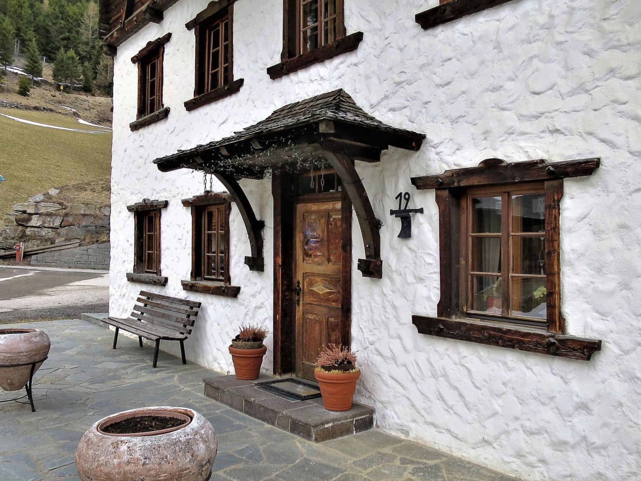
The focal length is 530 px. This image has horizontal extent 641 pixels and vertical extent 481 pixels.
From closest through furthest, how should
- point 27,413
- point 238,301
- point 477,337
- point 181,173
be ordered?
point 477,337 → point 27,413 → point 238,301 → point 181,173

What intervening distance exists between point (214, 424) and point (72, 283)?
16.1 metres

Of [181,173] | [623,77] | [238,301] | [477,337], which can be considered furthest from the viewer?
[181,173]

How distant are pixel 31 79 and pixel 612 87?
7892 centimetres

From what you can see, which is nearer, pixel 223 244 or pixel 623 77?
pixel 623 77

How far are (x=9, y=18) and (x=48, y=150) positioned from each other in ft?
150

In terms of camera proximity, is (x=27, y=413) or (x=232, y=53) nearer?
(x=27, y=413)

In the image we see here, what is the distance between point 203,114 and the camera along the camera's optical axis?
24.9 feet

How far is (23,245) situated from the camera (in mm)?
27291

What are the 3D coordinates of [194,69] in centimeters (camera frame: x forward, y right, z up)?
(786, -184, 249)

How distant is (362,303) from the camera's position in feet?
16.6

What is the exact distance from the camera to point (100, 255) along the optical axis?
82.4 feet

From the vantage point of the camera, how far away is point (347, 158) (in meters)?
4.61

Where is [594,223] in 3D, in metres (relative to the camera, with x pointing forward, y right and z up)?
(3.43, 1.78, 0.11)

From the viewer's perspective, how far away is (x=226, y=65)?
24.0 feet

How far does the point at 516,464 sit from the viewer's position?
3758 millimetres

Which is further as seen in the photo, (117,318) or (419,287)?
(117,318)

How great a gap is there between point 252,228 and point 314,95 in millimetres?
1727

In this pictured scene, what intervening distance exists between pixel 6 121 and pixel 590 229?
185 ft

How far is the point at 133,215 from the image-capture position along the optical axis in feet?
31.6

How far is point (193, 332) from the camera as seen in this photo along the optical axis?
25.6 ft

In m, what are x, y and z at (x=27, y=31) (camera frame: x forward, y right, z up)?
(76.82, -41.59, 29.64)

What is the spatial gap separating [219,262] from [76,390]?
2.42 meters
